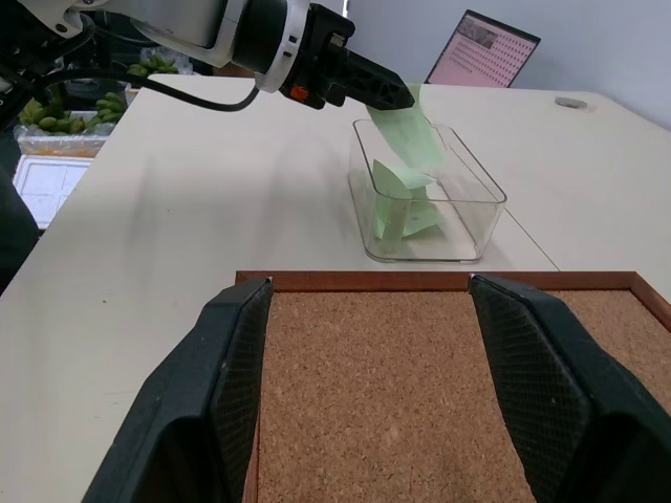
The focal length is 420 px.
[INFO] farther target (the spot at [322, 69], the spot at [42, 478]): spot at [322, 69]
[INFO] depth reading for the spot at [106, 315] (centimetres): 25.7
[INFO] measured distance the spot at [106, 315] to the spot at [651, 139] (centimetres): 73.9
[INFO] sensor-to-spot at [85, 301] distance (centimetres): 26.5
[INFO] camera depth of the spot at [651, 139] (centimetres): 60.3
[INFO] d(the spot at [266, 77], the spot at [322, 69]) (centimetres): 4.0
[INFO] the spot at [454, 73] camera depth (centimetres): 111.3
